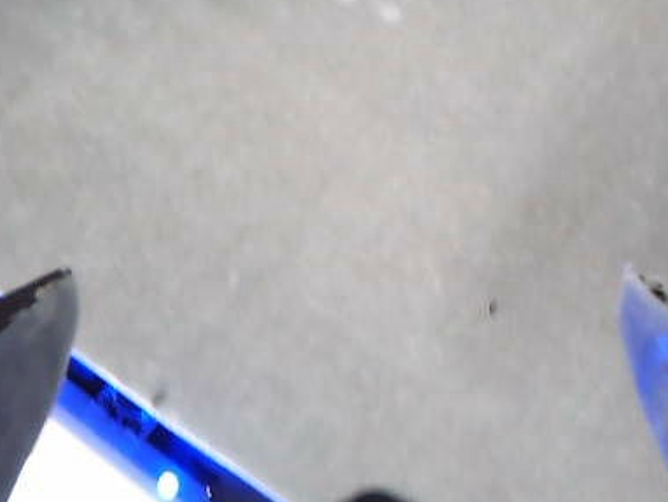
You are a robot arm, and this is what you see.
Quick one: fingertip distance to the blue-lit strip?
7.7 cm
